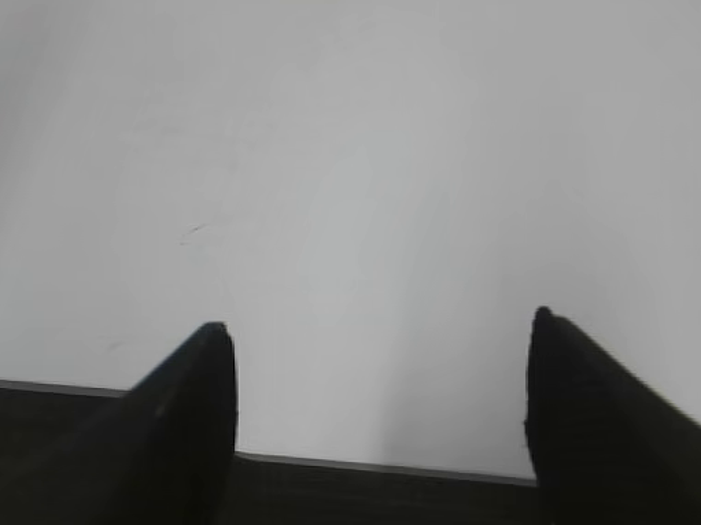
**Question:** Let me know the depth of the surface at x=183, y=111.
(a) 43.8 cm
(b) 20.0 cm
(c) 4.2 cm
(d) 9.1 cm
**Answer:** a

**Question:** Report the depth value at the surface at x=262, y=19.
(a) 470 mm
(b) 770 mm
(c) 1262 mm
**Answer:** a

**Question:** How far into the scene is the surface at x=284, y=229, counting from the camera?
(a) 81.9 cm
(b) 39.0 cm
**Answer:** b

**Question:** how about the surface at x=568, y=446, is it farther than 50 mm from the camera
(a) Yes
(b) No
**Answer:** a

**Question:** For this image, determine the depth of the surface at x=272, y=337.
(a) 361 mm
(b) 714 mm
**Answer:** a

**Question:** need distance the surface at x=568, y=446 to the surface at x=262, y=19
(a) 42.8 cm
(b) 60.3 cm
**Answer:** a

